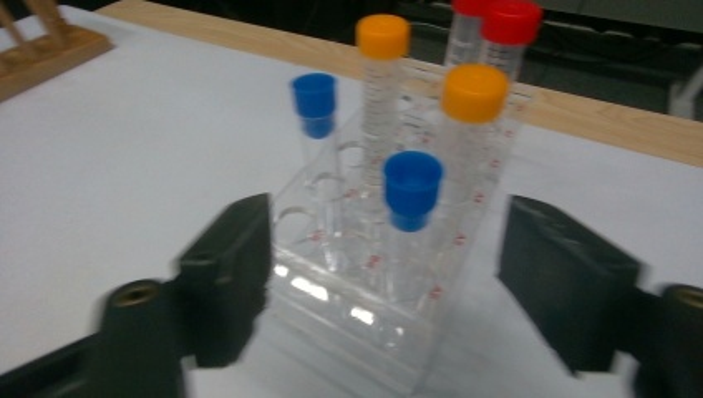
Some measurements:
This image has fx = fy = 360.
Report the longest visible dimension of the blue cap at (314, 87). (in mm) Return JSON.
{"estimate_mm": 22}
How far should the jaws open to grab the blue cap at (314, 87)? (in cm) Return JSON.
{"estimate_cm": 1.4}
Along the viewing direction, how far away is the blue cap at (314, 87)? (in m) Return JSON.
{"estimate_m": 0.124}
